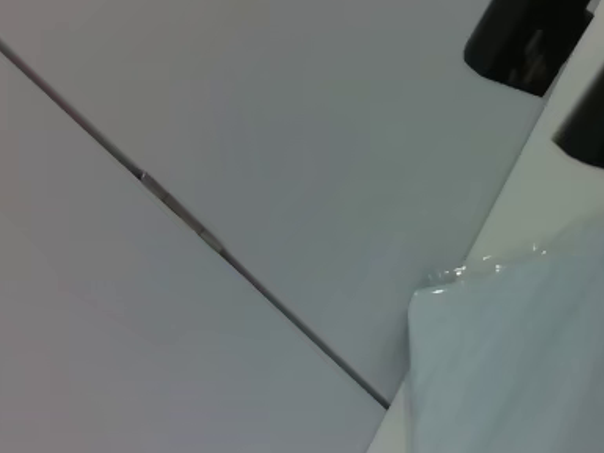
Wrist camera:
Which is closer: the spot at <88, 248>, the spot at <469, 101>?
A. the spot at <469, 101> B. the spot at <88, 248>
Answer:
B
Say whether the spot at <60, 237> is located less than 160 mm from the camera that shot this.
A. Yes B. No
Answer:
B
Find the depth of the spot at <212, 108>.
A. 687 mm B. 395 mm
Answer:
B
